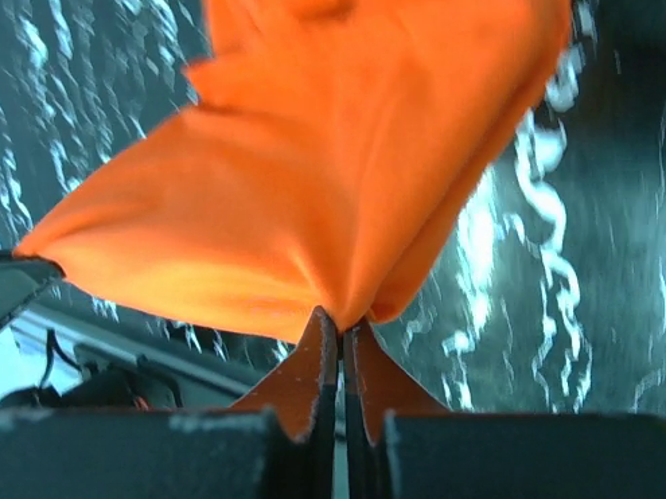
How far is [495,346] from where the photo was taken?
1.027ft

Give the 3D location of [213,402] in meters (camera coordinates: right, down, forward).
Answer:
(-0.119, 0.153, 0.528)

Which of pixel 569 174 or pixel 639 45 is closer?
pixel 639 45

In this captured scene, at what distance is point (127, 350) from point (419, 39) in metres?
0.50

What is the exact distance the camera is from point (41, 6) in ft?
1.56

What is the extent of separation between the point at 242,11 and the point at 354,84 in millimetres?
106

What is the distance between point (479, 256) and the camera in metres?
0.30

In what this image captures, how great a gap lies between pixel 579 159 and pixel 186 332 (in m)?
0.39

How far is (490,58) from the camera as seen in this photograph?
223mm

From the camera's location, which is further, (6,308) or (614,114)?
(6,308)

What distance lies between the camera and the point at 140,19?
40.5cm

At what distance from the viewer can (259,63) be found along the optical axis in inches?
12.41

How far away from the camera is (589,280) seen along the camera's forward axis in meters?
0.27

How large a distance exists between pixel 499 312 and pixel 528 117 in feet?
0.37

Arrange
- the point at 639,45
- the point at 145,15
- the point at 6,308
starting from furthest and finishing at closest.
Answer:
the point at 145,15 → the point at 6,308 → the point at 639,45

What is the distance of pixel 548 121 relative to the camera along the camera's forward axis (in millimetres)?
254

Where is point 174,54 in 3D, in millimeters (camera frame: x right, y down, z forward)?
(-118, -145, 394)

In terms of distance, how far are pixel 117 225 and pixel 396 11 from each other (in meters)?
0.17

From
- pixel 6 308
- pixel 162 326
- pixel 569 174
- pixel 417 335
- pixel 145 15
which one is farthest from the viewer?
pixel 162 326

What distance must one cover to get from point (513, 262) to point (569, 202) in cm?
4.6

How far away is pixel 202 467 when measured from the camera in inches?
1.27

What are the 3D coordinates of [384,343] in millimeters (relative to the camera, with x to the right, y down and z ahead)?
(36, 65, 365)

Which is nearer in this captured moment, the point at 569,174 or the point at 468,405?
the point at 569,174
